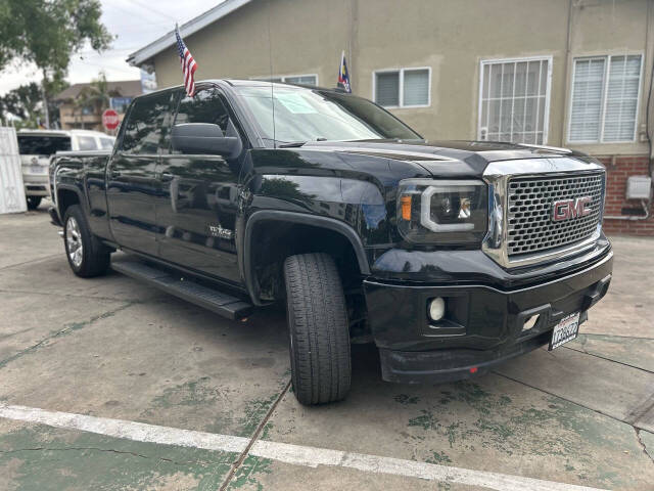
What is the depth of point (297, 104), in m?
3.58
